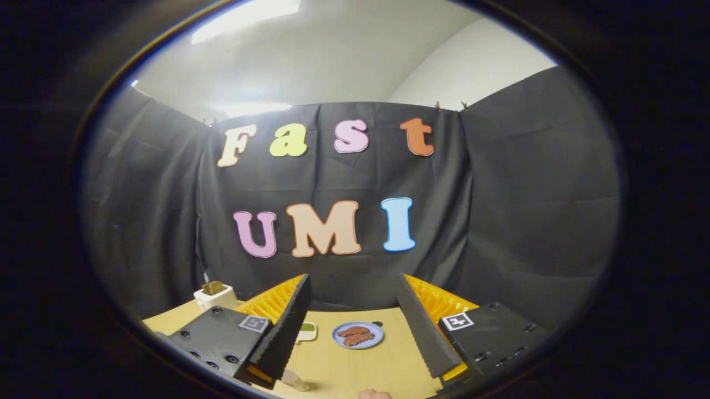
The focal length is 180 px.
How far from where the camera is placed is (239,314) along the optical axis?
0.208ft

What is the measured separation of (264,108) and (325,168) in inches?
31.26

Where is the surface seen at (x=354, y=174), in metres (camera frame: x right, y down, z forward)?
(-0.024, -0.192, 0.928)

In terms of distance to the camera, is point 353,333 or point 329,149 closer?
point 353,333

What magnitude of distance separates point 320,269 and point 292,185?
1.737 feet

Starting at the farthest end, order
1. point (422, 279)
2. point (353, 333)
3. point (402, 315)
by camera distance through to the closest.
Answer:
point (422, 279)
point (402, 315)
point (353, 333)

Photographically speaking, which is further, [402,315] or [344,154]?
[344,154]

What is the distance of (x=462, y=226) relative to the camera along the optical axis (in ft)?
2.882

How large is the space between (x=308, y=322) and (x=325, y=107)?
1351mm

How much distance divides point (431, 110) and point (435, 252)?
1.013 metres

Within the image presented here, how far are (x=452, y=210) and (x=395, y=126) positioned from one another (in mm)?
639

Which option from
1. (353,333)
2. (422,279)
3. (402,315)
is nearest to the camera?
(353,333)

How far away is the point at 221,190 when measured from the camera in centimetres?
93.5

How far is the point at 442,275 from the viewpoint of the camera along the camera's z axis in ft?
2.805

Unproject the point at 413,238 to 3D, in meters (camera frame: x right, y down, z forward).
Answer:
(0.280, 0.189, 0.899)

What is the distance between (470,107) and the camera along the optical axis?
2.699 feet

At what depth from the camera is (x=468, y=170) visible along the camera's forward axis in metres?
0.908

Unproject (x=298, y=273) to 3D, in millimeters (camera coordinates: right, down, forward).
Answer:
(-331, 415, 885)

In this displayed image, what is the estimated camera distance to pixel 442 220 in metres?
0.877

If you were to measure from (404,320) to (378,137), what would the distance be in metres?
1.087

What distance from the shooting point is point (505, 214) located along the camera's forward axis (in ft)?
2.195

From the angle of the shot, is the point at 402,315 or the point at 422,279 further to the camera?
the point at 422,279

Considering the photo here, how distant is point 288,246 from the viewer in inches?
35.34
